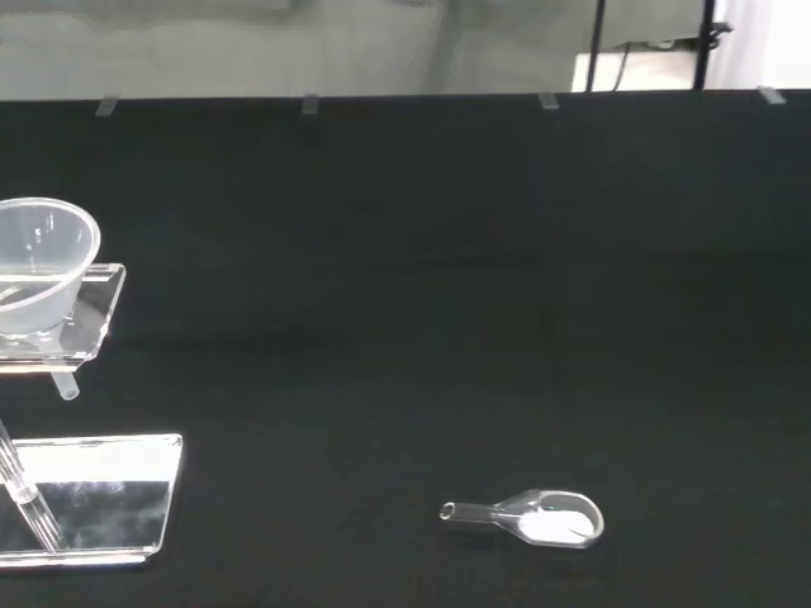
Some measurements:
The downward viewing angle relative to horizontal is 42°.
